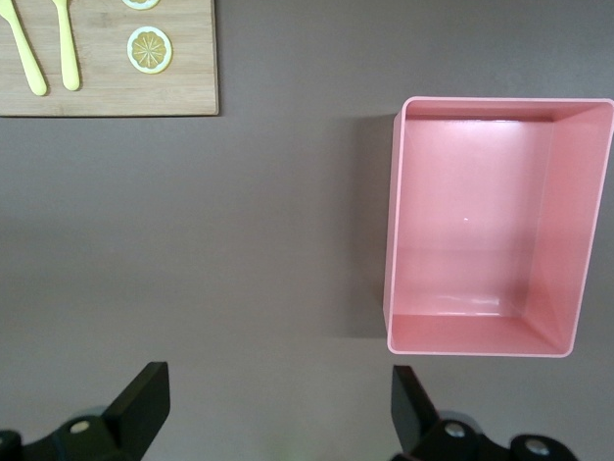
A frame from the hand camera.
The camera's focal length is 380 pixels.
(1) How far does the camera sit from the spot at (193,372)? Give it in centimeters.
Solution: 62.6 cm
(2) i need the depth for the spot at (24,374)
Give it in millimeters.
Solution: 639 mm
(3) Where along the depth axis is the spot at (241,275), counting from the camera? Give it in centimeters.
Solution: 58.6 cm
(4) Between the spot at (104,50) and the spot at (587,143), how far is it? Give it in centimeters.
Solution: 63.6 cm
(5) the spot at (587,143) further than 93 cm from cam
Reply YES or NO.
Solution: NO
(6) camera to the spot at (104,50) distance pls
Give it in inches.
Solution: 20.2 in
